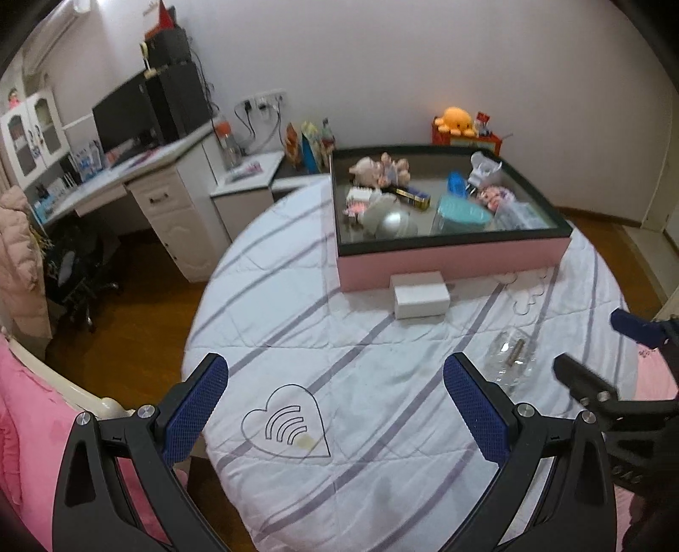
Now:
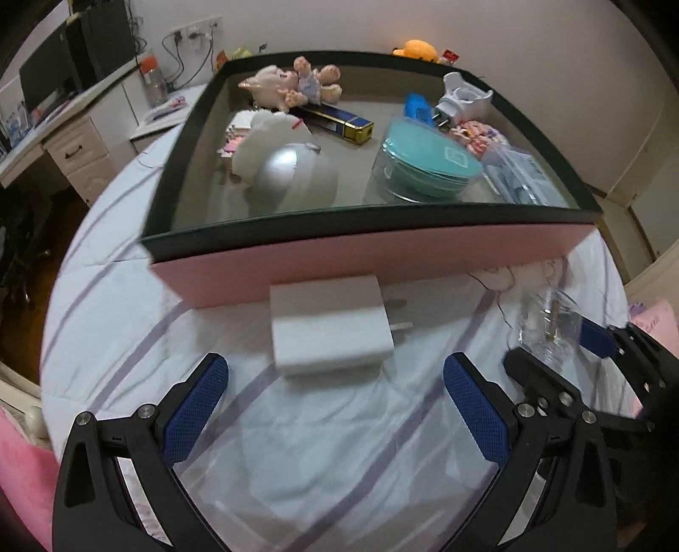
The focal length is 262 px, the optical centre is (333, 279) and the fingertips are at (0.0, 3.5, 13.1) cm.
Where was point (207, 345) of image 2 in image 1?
[355, 306]
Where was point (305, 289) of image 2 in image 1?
[408, 276]
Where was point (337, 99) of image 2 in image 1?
[407, 181]
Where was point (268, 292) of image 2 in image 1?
[389, 279]
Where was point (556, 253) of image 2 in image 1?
[550, 262]
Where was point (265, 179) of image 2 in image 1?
[384, 227]
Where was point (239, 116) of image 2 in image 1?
[352, 191]
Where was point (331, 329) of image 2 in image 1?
[422, 291]
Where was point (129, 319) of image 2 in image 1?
[297, 297]
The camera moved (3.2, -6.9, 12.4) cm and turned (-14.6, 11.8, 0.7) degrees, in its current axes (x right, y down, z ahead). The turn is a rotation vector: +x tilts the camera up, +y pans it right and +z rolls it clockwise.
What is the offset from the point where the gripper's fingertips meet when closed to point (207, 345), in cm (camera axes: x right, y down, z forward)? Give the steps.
Match in image 1: (355, 306)
Lens distortion: too large to triangulate
Estimated depth ≈ 11.6 cm
Right of the camera ≈ -6.2 cm
Down from the camera ≈ 3.2 cm
Offset = (right, down, depth) − fingertips = (-6.2, 3.2, 11.6) − (0.0, 3.5, 13.1) = (-6.2, -0.3, -1.5) cm
Would closing now pinch that exact spot? no
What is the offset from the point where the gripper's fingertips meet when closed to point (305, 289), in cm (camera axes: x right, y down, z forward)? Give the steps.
Match in image 1: (408, 276)
Lens distortion: small
Corrected for the turn = (408, 276) rotated by (14.6, -11.8, -0.7) degrees = (353, 208)
Parallax in y = 208 − 289 = -81 px
Pixels from centre = 208 − 279 = -71 px
Depth = (focal length × move down − pixels from centre × move ahead) ÷ parallax = (262 × (-6.9) − (-71) × 12.4) ÷ (-81) = (-1807.8 − (-880.4)) ÷ (-81) = -927.4 ÷ (-81) = 11.4 cm
Right of the camera = (x − centre x) × depth ÷ focal length = (305 − 333) × 11.4 ÷ 262 = -1.2 cm
Down from the camera = (y − centre y) × depth ÷ focal length = (289 − 279) × 11.4 ÷ 262 = 0.4 cm
Offset = (right, down, depth) − fingertips = (-1.2, 0.4, 11.4) − (0.0, 3.5, 13.1) = (-1.2, -3.1, -1.7) cm
Would closing now pinch that exact spot? no
